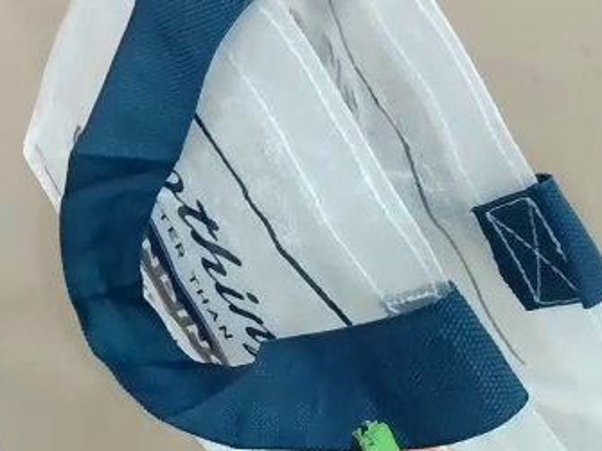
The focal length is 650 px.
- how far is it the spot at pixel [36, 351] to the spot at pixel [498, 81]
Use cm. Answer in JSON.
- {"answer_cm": 41.6}
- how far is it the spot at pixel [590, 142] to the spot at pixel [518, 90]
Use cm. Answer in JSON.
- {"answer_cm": 8.7}
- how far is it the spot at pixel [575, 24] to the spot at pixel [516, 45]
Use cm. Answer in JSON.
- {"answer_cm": 8.6}
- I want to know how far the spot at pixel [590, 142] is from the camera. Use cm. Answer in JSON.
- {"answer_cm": 54.7}
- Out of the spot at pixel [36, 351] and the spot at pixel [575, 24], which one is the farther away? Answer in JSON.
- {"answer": "spot at pixel [575, 24]"}
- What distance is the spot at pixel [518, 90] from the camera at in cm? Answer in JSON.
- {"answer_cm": 52.9}
